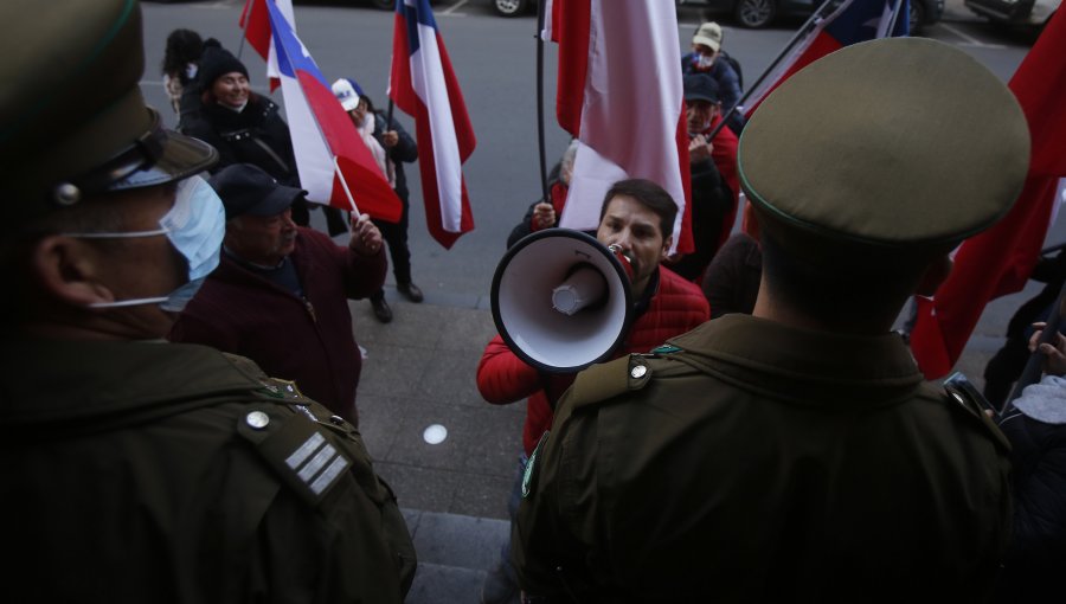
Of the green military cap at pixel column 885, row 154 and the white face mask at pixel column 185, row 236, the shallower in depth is the green military cap.
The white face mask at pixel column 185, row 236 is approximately 15.3 cm in width.
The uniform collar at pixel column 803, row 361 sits 71.8 cm from the camera.
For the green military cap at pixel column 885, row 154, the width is 24.0 cm.
